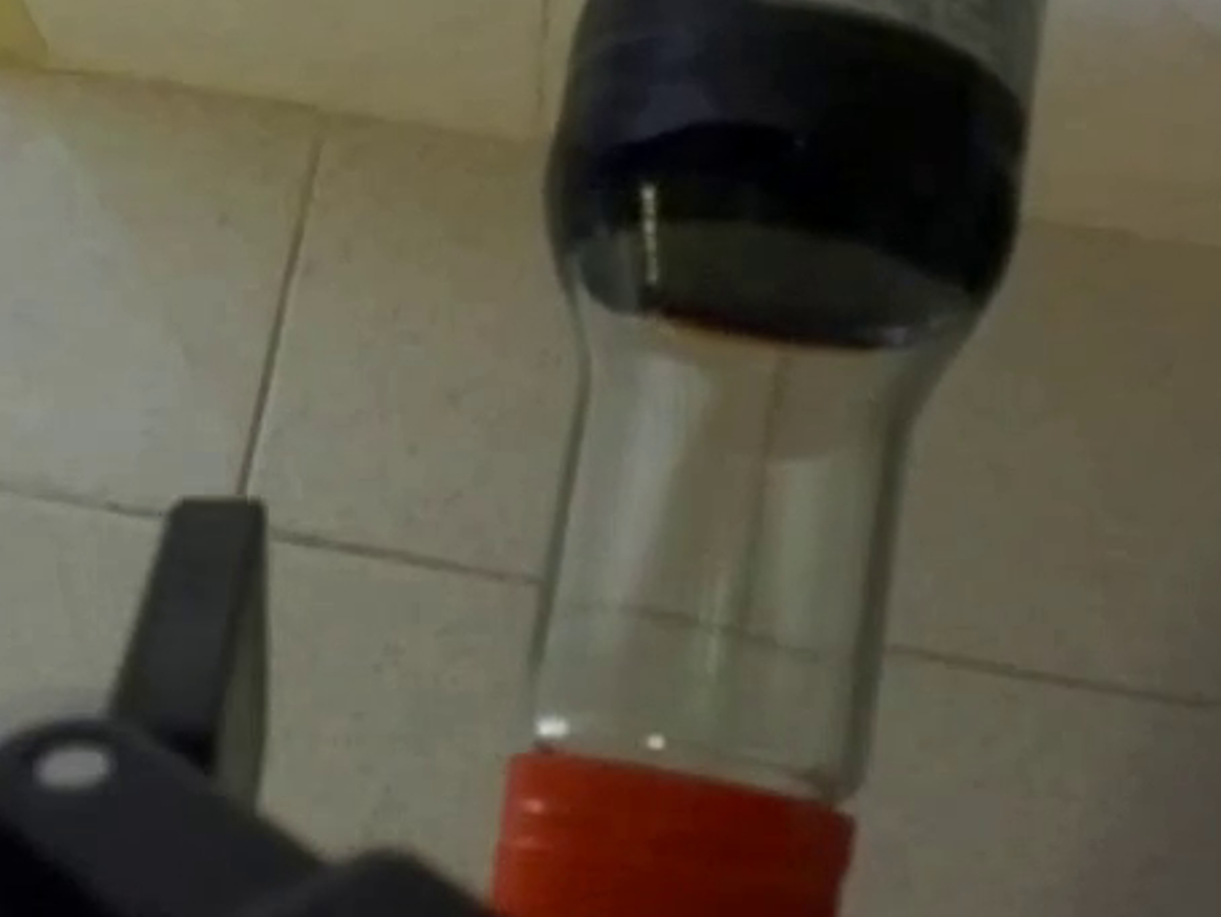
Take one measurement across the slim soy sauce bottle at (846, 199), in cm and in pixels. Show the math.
Real span ≈ 4.4 cm
Edges: (546, 161), (1018, 222)
Apparent span = √((1018 − 546)² + (222 − 161)²) = 476 px
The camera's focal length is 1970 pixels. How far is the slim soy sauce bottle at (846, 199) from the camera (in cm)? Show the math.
Depth = focal length × real span ÷ apparent span = 1970 × 4.4 ÷ 476 = 18.2 cm
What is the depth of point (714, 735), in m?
0.17
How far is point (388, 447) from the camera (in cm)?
39.4
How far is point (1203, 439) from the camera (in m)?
0.40
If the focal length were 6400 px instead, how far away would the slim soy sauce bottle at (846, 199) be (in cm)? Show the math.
Depth = focal length × real span ÷ apparent span = 6400 × 4.4 ÷ 476 = 59.2 cm
